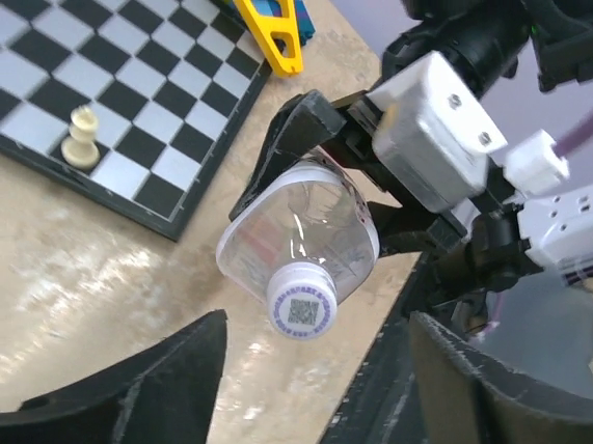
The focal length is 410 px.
Q1. If this photo were converted to a disparity image with closer points shown lighter, which would be lighter, the pawn or the white cap seen at column 301, row 295?
A. the pawn
B. the white cap
A1. B

Q2. Suppose the white cap seen at column 301, row 295 got nudged directly toward the pawn. Would it move to the right or left in the image?
A. left
B. right
A2. A

Q3. Which edge of the image, right or left, should be trimmed inward to remove the bottle seen at column 301, row 248 while keeping the pawn?
A. left
B. right
A3. B

Q4. With only the camera's flash as light, would the pawn receive more flash light than the white cap seen at column 301, row 295?
A. yes
B. no
A4. B

Q5. To get the chessboard seen at column 169, row 73 more centred, should the arm rotate the camera a bit left?
A. no
B. yes
A5. B

